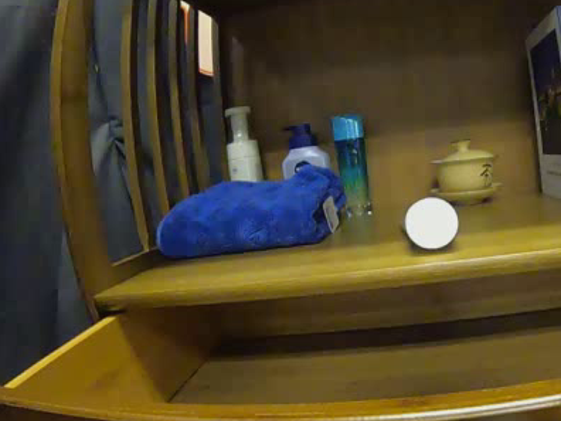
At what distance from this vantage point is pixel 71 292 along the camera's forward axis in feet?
3.365

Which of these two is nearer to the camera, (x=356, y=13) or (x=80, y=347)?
(x=80, y=347)

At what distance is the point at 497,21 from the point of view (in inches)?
23.04

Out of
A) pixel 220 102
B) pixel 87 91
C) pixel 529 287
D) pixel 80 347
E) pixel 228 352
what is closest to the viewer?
pixel 80 347

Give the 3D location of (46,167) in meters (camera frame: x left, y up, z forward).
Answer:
(0.602, 0.135, 1.053)

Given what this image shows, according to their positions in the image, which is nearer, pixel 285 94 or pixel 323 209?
pixel 323 209

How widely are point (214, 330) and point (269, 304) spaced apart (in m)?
0.077

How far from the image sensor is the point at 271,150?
0.711m

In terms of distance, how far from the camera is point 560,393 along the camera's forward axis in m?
0.117

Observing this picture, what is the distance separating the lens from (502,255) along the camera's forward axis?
0.277m

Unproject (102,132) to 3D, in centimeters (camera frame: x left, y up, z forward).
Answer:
(51.7, 25.5, 123.2)

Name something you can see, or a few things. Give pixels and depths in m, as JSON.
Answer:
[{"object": "worktop", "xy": [509, 247], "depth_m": 0.295}]

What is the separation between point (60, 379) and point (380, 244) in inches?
11.38

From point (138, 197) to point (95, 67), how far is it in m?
0.958

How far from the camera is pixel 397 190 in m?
0.662

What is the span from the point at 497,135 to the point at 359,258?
397mm

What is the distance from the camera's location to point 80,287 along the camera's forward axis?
14.73 inches

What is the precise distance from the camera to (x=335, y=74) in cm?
66.8
